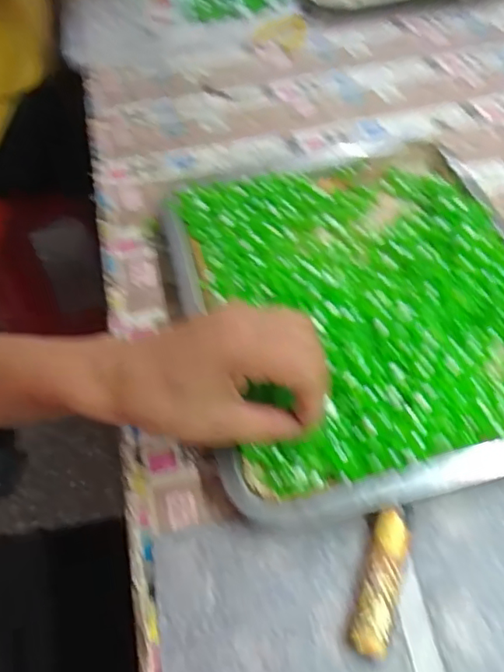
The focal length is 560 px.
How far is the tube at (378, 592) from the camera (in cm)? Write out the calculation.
Endpoints: (397, 507), (363, 657)
Physical span: about 8.2 cm
Span in pixels = sqrt((397 - 363)^2 + (657 - 507)^2) = 154 px
Depth = focal length * physical span / span in pixels = 560 * 8.2 / 154 = 29.8 cm
